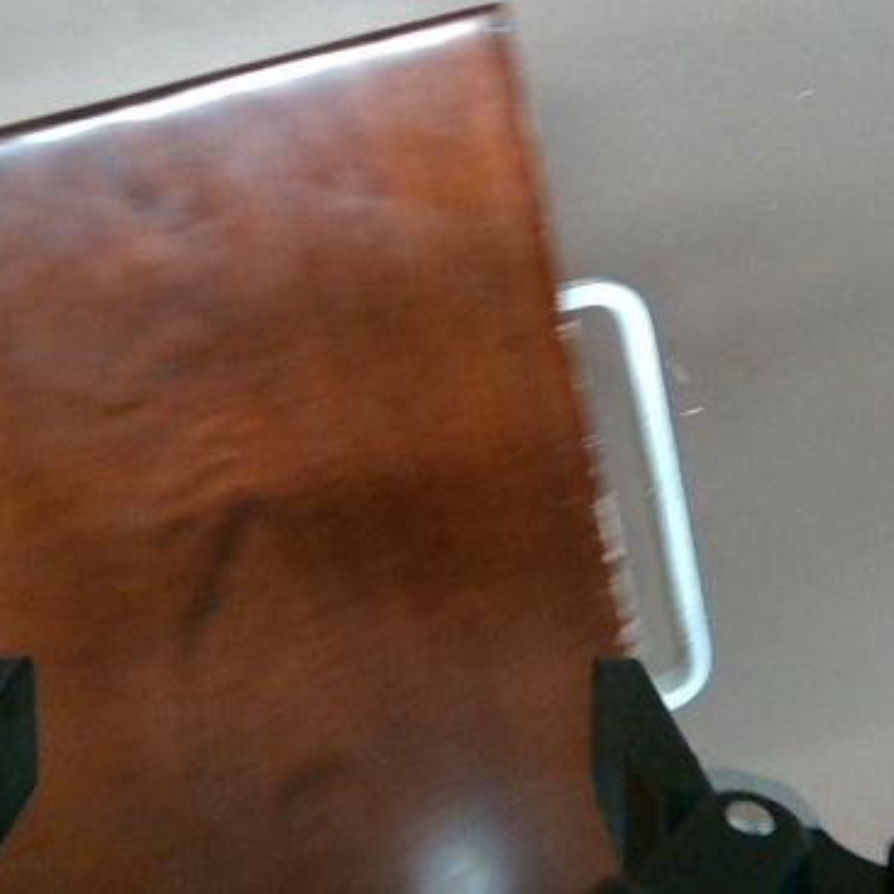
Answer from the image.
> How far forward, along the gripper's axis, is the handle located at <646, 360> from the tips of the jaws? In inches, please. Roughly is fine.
~13 in
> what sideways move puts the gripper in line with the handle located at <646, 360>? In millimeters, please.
Right 148 mm
